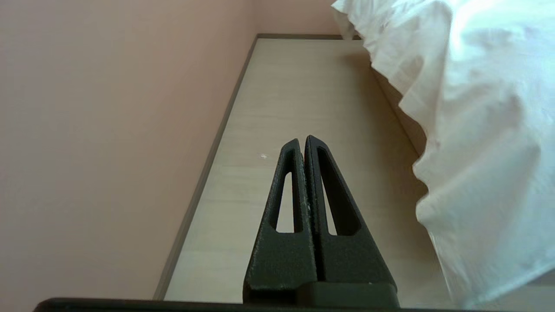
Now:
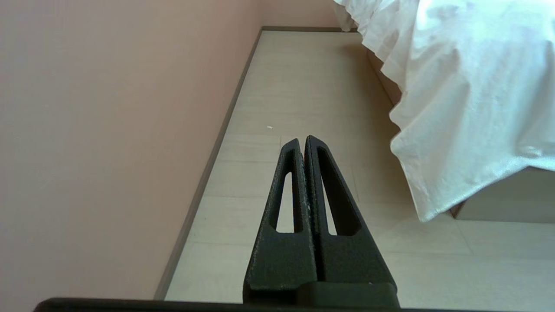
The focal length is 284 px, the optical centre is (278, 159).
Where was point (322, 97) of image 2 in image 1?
[323, 117]
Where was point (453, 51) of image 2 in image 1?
[512, 98]
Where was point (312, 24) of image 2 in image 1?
[311, 32]
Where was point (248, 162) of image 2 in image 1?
[237, 203]
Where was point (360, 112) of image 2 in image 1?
[366, 136]
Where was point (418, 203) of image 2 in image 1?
[453, 287]
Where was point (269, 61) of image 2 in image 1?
[264, 74]
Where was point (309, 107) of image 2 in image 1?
[309, 129]
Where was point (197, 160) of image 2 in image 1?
[174, 210]
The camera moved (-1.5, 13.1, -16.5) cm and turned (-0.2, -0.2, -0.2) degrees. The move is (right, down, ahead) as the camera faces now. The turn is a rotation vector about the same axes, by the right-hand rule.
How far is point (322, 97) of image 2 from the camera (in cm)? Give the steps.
Same point in image 1: (323, 117)
Lens distortion: small
Corrected for the turn = (323, 117) rotated by (0.2, 0.2, 0.2) degrees = (324, 116)
Disparity in y = 116 − 97 = 19 px
Pixels from centre = 116 − 159 = -43 px
Depth = (focal length × move down − pixels from centre × move ahead) / disparity = (284 × 13.1 − (-43) × (-16.5)) / 19 = (3720.4 − 709.5) / 19 = 3010.9 / 19 = 158.5 cm
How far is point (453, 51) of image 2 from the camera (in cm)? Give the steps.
Same point in image 1: (512, 98)
Lens distortion: small
Corrected for the turn = (512, 98) rotated by (0.2, 0.2, 0.2) degrees = (514, 98)
Disparity in x = 514 − 453 = 61 px
Pixels from centre = 514 − 278 = 236 px
Depth = (focal length × move right − pixels from centre × move ahead) / disparity = (284 × (-1.5) − 236 × (-16.5)) / 61 = (-426 − (-3894)) / 61 = 3468 / 61 = 56.9 cm
